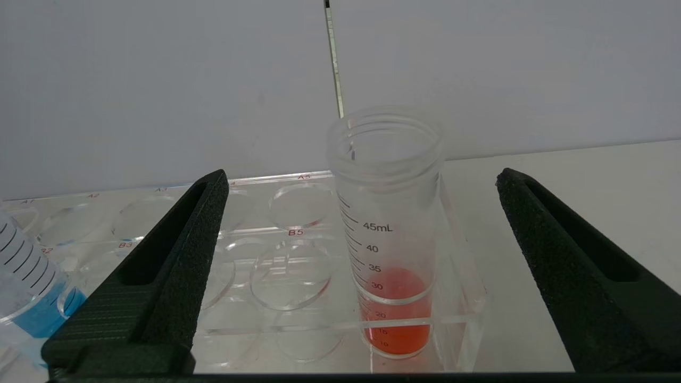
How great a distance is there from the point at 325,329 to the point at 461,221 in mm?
123

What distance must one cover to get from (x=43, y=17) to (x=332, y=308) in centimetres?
26.1

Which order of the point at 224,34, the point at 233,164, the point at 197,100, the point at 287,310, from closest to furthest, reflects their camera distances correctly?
the point at 287,310, the point at 224,34, the point at 197,100, the point at 233,164

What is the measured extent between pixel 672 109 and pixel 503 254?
0.191 metres

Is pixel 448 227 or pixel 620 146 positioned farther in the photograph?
pixel 620 146

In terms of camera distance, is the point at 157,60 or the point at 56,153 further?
the point at 56,153

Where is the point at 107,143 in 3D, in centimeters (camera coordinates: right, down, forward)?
(-19.2, -3.8, 28.5)

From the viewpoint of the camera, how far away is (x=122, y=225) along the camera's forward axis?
0.932ft

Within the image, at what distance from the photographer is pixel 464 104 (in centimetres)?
26.0

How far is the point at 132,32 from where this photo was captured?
227mm

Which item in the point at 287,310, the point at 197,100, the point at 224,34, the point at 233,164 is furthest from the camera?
the point at 233,164

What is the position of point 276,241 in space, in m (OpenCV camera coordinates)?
(-0.040, 0.035, 0.227)

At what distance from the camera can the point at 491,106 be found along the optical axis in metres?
0.262

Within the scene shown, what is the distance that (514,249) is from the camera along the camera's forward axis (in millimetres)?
220

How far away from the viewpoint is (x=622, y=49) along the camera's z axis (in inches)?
9.21

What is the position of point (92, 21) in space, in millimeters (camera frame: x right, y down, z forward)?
(-160, -110, 222)

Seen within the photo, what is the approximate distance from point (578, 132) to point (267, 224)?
0.257 m

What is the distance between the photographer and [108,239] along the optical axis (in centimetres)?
27.6

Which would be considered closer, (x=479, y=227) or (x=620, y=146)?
(x=479, y=227)

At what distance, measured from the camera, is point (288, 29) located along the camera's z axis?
0.736ft

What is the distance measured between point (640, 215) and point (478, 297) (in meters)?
0.134

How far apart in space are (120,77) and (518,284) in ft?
0.984

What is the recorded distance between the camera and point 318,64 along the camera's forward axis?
239 mm
